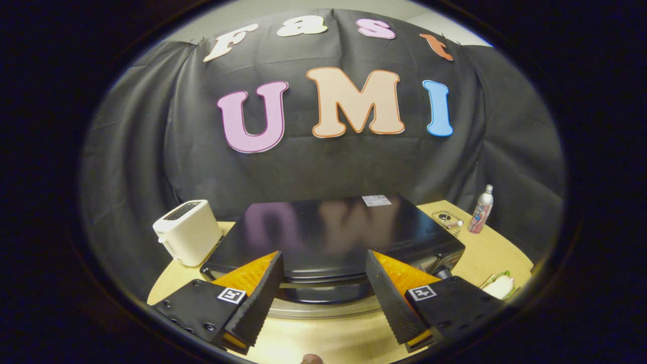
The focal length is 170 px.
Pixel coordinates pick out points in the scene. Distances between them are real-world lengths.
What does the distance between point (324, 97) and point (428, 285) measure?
23.66 inches

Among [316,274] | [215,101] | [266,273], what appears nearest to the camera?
[266,273]

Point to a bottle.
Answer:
(480, 208)

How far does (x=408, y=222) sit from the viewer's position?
0.753 ft

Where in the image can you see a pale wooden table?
[497,253]

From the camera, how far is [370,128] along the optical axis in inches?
21.95

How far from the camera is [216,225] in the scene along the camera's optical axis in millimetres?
447

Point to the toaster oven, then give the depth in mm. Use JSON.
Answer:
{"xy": [328, 232], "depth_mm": 223}

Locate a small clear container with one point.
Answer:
(449, 221)

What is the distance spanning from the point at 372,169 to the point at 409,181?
0.192 meters

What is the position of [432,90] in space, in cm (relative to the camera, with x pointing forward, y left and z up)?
(49.9, -47.6, 51.0)

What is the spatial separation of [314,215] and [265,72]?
23.58 inches

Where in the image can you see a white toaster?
(188,231)

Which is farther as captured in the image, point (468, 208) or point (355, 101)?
point (468, 208)

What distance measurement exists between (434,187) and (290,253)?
2.436 feet

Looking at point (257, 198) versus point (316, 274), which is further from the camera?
point (257, 198)

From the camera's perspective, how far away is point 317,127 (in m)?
0.534

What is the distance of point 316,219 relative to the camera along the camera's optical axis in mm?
264

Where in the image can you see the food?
[499,285]

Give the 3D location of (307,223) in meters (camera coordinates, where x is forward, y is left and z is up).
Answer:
(0.251, 0.031, -0.062)

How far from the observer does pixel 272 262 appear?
4.60 inches

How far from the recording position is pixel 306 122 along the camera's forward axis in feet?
1.714

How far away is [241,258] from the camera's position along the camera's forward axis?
0.553 ft
